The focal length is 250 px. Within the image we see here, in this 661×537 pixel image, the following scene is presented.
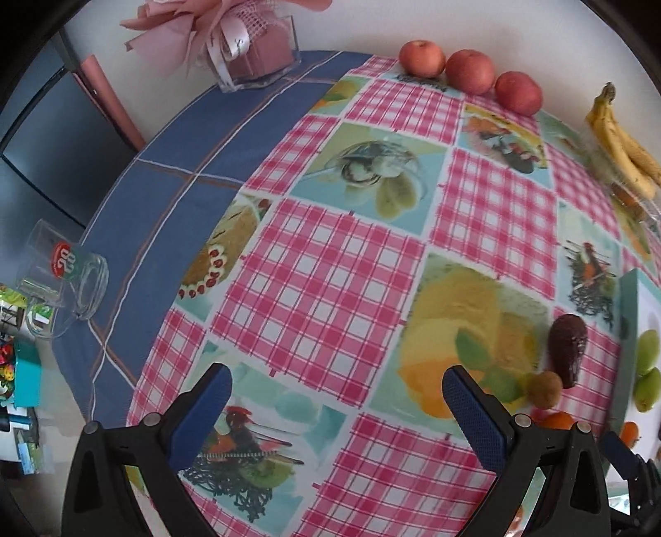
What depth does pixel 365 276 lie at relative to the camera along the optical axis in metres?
0.169

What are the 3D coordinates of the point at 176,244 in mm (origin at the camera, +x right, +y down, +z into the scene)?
(-147, -43, 199)

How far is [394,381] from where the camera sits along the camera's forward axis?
0.145 meters

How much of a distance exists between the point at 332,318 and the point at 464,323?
88mm

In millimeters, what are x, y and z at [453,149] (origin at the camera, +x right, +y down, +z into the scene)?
(115, -137, 199)

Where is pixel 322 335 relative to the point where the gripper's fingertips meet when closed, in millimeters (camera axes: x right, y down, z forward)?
(-8, -6, 29)

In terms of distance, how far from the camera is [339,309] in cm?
16.4

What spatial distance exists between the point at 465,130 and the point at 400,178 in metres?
0.115

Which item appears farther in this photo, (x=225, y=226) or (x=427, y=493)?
(x=225, y=226)

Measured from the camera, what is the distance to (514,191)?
179mm

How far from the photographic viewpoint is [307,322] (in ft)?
0.535

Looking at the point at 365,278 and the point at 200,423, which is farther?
the point at 365,278

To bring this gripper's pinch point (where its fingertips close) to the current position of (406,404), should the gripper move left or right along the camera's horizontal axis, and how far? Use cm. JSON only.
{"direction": "right", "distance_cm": 4.4}

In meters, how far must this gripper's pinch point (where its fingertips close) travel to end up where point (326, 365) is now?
0.026

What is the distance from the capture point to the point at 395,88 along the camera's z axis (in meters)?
0.241

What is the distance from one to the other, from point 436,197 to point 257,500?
265 millimetres

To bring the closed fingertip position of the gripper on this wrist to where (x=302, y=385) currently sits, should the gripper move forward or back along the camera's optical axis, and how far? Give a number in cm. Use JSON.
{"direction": "forward", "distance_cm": 2.0}

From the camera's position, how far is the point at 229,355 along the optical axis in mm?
161

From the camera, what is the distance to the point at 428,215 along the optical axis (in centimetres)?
18.0

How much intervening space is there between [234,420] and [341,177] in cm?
20.5

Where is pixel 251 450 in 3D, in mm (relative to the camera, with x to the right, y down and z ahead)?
(-55, 106, 138)

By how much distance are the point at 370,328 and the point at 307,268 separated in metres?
0.059

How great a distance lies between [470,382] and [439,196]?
0.501 feet

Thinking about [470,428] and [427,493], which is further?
[427,493]

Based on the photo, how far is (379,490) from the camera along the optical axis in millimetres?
122

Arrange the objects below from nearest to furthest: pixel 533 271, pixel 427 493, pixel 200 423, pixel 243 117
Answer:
pixel 200 423 → pixel 427 493 → pixel 533 271 → pixel 243 117

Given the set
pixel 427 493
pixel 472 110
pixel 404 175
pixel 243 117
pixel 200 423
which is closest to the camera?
pixel 200 423
